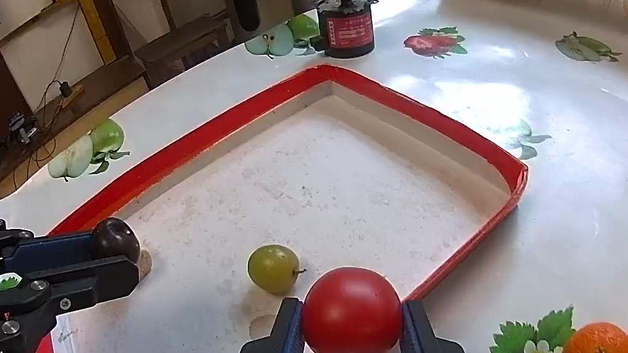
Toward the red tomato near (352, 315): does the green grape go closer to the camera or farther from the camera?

Closer

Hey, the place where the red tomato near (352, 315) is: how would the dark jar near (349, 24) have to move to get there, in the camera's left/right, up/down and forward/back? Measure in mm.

Right by 1 millimetre, down by 219 millimetres and back by 252 millimetres

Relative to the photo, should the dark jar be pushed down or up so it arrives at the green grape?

Down

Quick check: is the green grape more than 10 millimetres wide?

Yep

